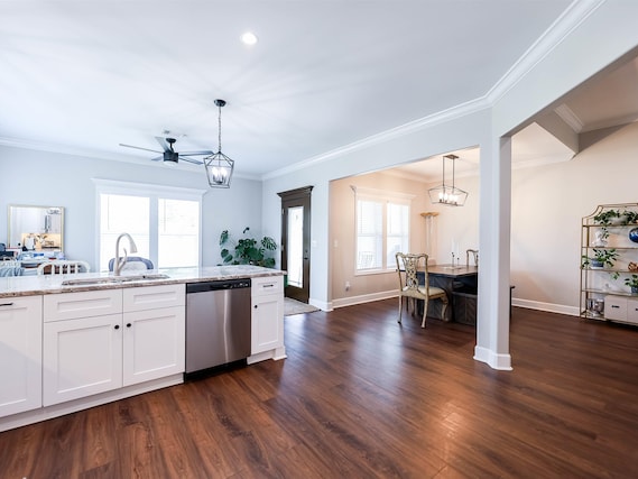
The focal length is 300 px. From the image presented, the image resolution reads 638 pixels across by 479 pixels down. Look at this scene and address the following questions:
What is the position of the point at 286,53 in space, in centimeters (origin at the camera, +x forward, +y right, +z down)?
(244, -27, -153)

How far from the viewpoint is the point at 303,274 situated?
5.91 meters

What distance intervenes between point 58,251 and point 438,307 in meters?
6.29

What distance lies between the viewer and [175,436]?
192 centimetres

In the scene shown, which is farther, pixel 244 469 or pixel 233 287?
pixel 233 287

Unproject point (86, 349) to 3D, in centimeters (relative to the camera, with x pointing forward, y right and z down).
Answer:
(215, -175, 83)

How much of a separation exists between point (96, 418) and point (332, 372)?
1946mm

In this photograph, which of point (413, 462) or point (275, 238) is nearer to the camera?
point (413, 462)

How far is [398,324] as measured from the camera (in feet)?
15.1

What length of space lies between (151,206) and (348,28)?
196 inches

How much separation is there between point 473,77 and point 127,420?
408cm

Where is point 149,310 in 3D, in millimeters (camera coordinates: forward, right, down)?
(2423, -1427, 594)

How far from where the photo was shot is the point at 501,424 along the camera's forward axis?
7.13ft

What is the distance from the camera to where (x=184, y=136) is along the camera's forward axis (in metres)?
4.40

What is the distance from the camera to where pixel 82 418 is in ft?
6.81

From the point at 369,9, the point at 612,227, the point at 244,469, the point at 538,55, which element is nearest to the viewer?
the point at 244,469

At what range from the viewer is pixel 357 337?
401 centimetres

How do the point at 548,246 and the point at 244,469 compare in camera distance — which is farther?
the point at 548,246

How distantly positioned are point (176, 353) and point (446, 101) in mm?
3740

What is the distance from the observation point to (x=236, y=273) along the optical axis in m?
3.05

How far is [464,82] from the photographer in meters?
2.95

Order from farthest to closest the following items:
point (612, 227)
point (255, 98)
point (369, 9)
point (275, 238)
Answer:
point (275, 238)
point (612, 227)
point (255, 98)
point (369, 9)

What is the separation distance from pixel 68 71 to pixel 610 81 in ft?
17.9
